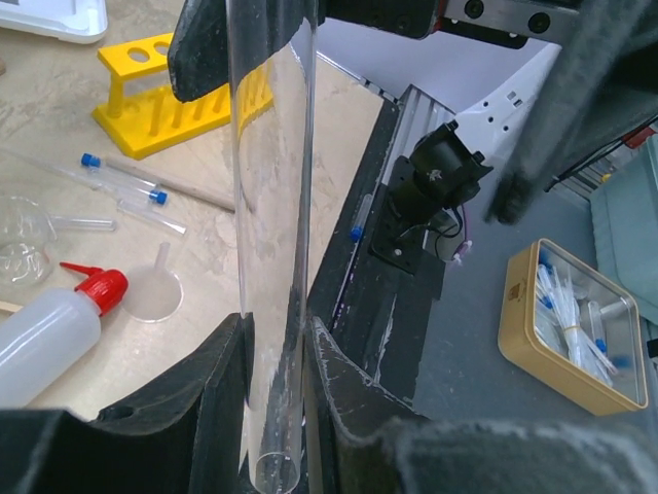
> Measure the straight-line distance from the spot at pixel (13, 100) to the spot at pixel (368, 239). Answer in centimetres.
43.8
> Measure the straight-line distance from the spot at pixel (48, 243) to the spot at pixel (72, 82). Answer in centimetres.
21.6
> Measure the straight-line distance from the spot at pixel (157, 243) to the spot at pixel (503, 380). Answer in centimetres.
44.7
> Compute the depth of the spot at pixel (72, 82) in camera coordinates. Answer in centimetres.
49.8
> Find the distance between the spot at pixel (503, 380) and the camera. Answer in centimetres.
56.9
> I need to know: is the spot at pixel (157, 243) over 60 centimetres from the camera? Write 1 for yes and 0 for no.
0
